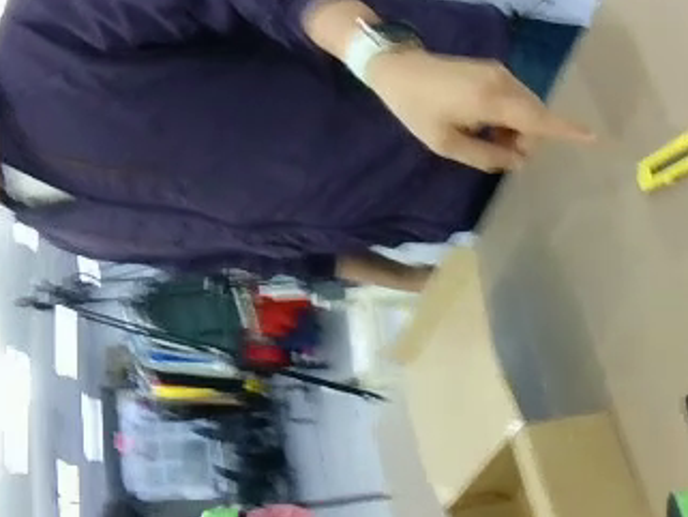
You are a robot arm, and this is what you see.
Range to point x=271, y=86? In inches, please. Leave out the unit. 31.2
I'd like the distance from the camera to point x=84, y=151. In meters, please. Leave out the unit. 0.790
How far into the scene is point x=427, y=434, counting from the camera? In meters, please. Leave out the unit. 0.826
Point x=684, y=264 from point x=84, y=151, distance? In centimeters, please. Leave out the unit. 59.6
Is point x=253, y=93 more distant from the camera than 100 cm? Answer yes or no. no
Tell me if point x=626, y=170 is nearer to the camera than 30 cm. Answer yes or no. no
